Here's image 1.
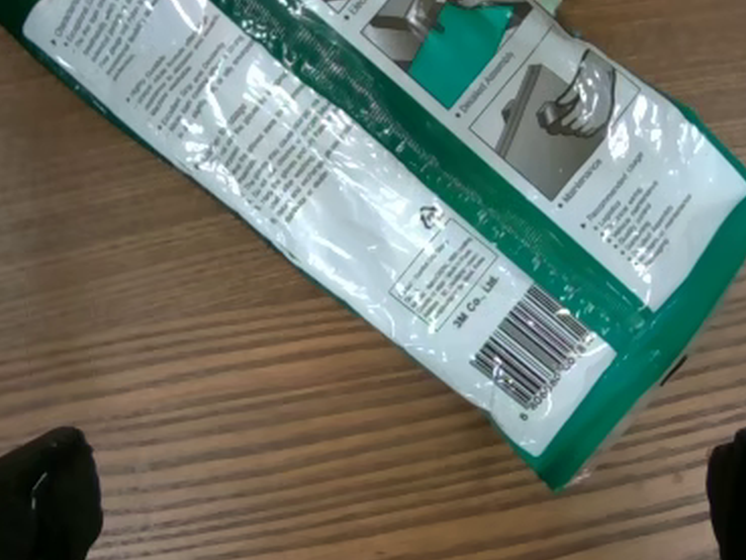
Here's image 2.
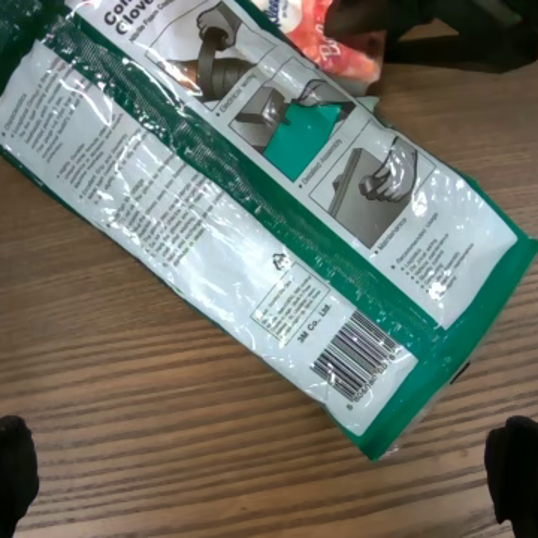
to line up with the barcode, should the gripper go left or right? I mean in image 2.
right
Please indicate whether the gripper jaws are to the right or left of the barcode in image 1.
left
